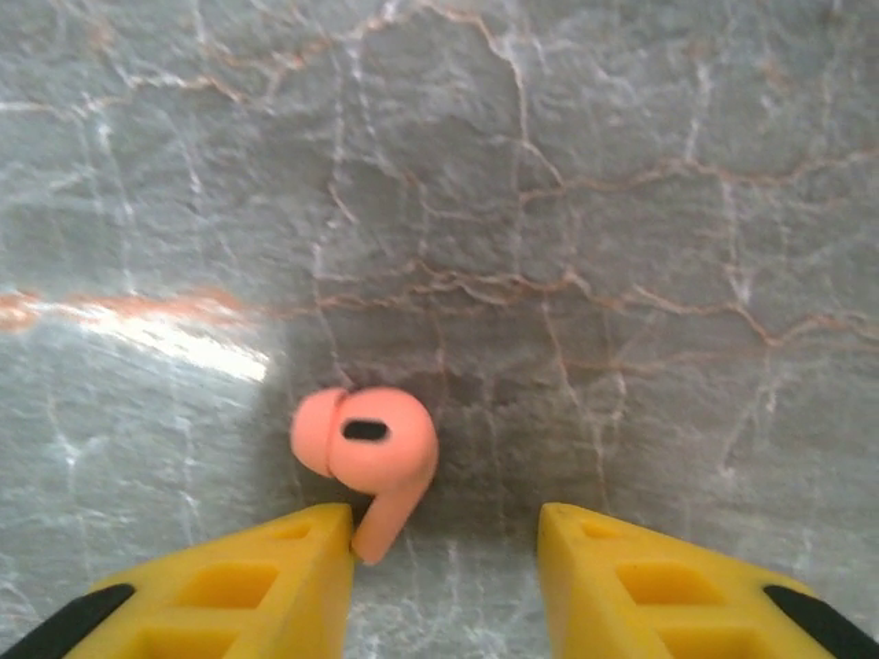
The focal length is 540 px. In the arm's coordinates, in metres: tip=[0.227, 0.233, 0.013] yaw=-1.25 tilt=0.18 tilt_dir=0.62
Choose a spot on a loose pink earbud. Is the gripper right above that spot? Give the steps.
Loose pink earbud: at (370, 446)
Going straight down, the gripper lands at: (447, 526)
Gap right in the image ~ -0.010 m
Gap up in the image ~ 0.021 m
Image right, in the arm's axes = (cos(yaw), sin(yaw)) = (cos(-1.25), sin(-1.25)) = (0.315, -0.949)
Image up, in the arm's axes = (-sin(yaw), cos(yaw)) = (0.949, 0.315)
Move = gap right * image right + gap up * image up = -0.010 * (0.315, -0.949) + 0.021 * (0.949, 0.315) = (0.017, 0.016) m
Goal = tip + move = (0.227, 0.233) + (0.017, 0.016) = (0.244, 0.249) m
Distance to move = sqrt(0.017**2 + 0.016**2) = 0.023 m
Lined up (within 0.02 m)? 0.023 >= 0.02, so no
